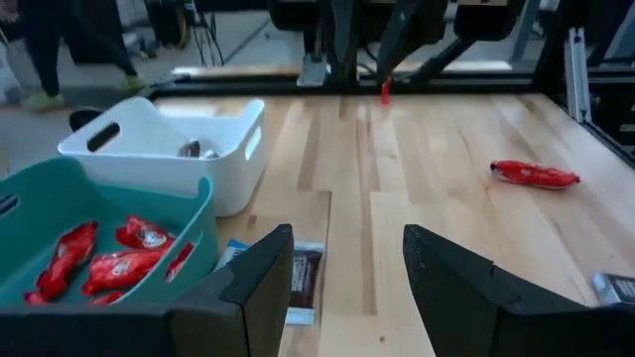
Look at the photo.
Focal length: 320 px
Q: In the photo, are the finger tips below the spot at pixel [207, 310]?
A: no
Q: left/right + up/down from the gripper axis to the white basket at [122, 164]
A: left by 20.3 cm, then down by 3.4 cm
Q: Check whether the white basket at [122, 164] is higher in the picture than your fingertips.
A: yes
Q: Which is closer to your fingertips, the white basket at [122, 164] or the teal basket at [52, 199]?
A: white basket
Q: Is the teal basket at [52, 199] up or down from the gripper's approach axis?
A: down
